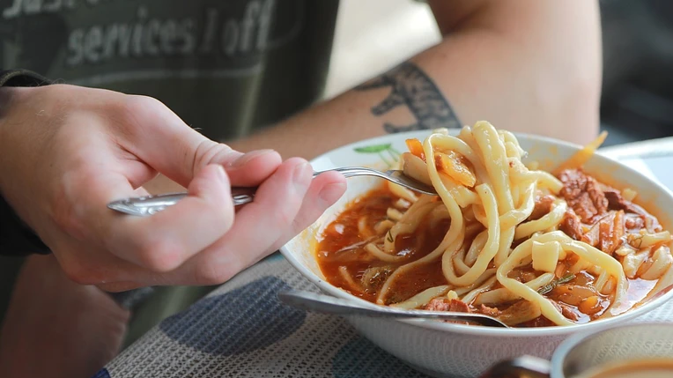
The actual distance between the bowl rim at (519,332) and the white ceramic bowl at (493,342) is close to 1.3 cm.
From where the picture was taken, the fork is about 55.8 cm away.
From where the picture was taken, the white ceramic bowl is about 56.2 cm away.
